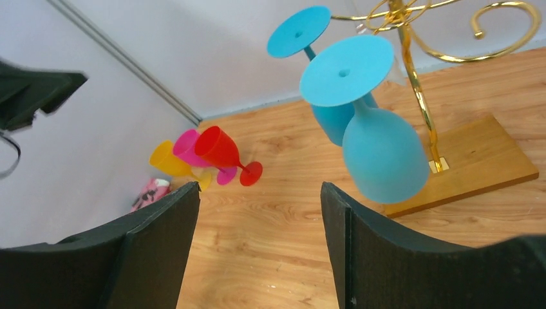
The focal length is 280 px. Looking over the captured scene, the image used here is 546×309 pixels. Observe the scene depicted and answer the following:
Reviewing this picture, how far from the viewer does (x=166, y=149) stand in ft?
2.412

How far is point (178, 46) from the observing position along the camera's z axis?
79.5 cm

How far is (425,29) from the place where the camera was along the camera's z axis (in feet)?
1.828

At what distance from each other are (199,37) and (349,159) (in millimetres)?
622

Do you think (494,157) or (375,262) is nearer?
(375,262)

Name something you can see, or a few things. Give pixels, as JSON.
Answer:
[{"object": "wine glass rack", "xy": [416, 96]}]

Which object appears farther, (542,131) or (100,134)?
(100,134)

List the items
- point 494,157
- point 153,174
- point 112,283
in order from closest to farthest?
point 112,283 < point 494,157 < point 153,174

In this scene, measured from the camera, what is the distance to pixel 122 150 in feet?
2.884

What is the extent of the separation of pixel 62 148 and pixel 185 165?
13.63 inches

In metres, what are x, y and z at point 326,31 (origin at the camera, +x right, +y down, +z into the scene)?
(0.126, -0.275, 0.626)

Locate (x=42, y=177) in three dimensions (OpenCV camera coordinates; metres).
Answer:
(-0.593, 0.065, 0.714)

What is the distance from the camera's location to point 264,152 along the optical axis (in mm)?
755

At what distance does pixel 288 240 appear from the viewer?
0.563 metres

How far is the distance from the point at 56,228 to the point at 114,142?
281 mm

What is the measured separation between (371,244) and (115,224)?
0.079 m

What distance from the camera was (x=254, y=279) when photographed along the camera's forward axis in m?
0.557

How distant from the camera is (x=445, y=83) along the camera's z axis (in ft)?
1.821
